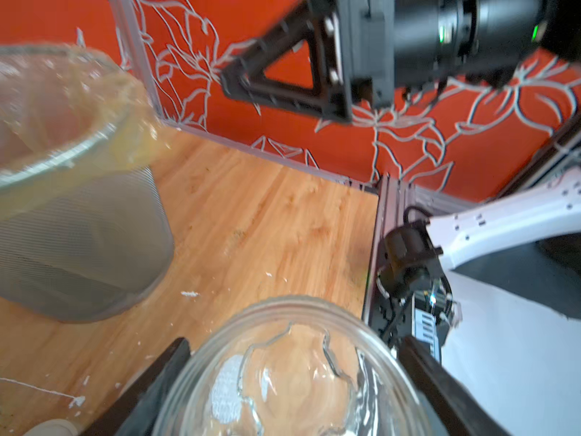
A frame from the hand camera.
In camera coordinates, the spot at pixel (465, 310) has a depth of 18.2 inches.
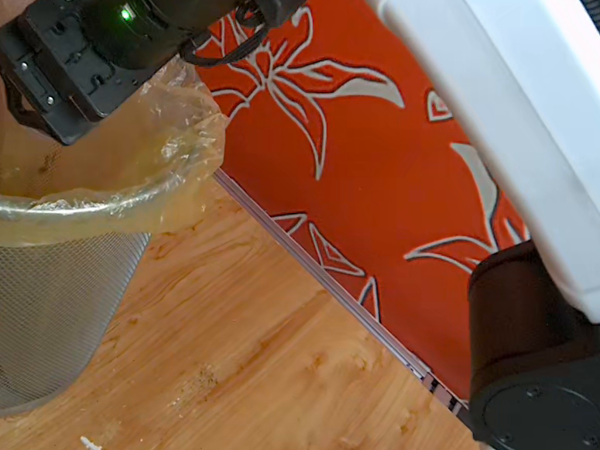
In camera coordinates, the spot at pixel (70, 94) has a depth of 10.3 inches.
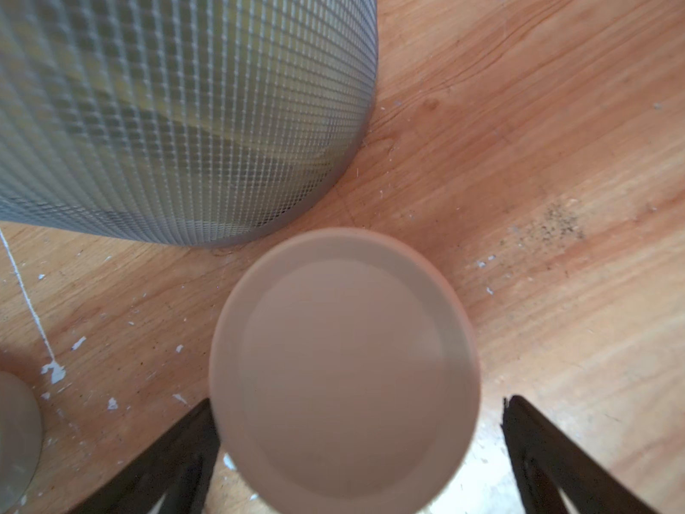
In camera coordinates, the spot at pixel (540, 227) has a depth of 6.1 inches.
